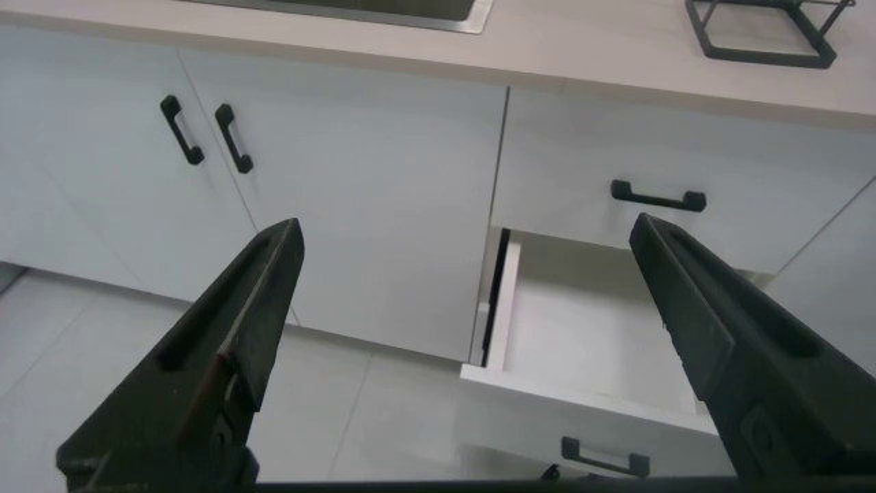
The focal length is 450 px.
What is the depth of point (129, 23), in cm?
48.6
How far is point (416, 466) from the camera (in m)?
0.94
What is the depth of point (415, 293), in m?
0.79
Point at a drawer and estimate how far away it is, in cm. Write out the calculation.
Pixel: (776, 173)
Edge pixels: (501, 162), (841, 206)
Span in pixels = √((841 - 501)² + (206 - 162)²) = 343 px
Actual span ≈ 36.8 cm
Depth = focal length × actual span / span in pixels = 450 × 36.8 / 343 = 48.3 cm
